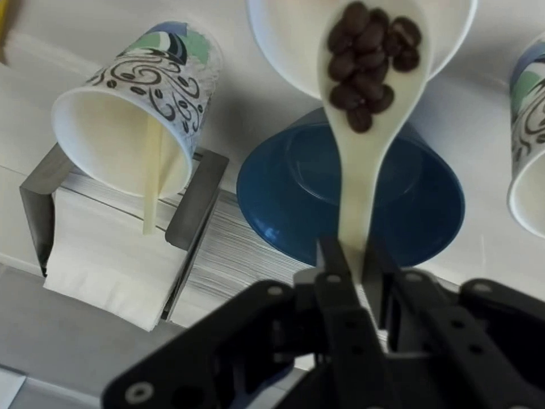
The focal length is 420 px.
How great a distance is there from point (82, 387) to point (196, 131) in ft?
0.995

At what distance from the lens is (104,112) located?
0.271m

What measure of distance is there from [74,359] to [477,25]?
45.7cm

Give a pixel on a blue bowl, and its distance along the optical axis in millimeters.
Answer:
(275, 198), 379 millimeters

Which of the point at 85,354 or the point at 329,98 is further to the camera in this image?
the point at 85,354

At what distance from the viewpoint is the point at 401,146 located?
34.4 centimetres

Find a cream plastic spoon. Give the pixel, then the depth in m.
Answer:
(360, 165), 0.159 m

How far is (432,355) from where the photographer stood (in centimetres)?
9.5

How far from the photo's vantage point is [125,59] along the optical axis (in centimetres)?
25.5

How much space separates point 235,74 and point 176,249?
0.495 ft

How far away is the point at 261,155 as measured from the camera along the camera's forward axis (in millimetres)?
311

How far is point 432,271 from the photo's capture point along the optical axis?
0.475m

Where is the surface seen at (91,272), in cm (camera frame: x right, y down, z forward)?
(-18.2, 6.8, 42.0)

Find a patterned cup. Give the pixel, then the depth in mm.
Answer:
[155, 85], 243 mm

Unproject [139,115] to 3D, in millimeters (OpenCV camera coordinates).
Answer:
(-93, -62, 291)

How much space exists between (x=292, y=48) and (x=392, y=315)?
13.0cm

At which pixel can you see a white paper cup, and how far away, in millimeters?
[285,51], 193 millimeters

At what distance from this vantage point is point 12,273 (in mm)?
450

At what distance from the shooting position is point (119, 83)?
234mm

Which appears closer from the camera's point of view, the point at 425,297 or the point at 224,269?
the point at 425,297

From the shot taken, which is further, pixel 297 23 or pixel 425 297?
pixel 297 23
